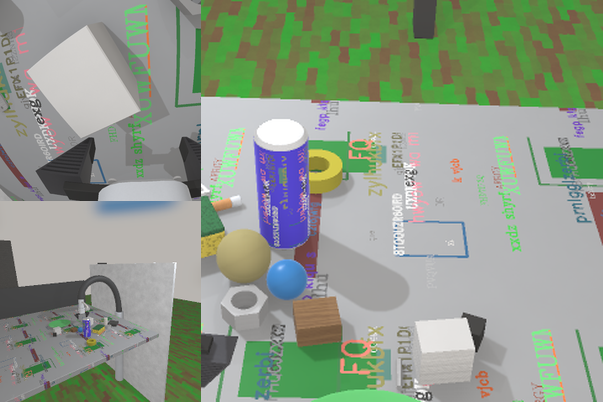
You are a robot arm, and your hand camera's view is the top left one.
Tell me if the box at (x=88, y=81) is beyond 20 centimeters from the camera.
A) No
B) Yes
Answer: A
